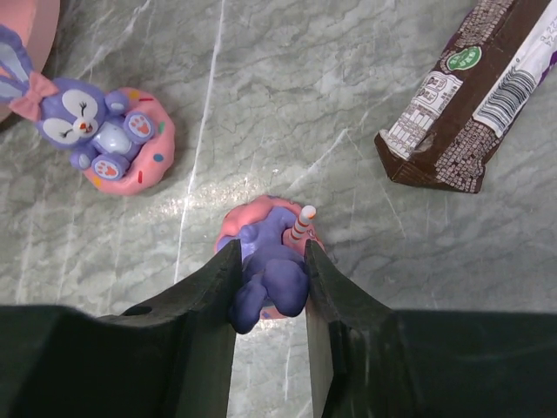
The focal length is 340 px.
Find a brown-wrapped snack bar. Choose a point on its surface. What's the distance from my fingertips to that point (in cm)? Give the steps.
Where the fingertips would meet: pixel (273, 249), depth ≈ 14.9 cm
Brown-wrapped snack bar: pixel (499, 56), depth ≈ 16.1 cm
Ahead = object depth − fingertip depth = 16.1 − 14.9 = 1.2 cm
Right of the fingertips ≈ 10.7 cm
Down from the fingertips ≈ -9.0 cm
Distance = √(ahead² + right² + down²) = √(1.2² + 10.7² + (-9.0)²) = 14.0 cm
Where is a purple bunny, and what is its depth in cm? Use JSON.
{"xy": [82, 119], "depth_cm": 17.1}
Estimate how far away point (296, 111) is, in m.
0.20
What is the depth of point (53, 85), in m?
0.16
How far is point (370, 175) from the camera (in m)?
0.19
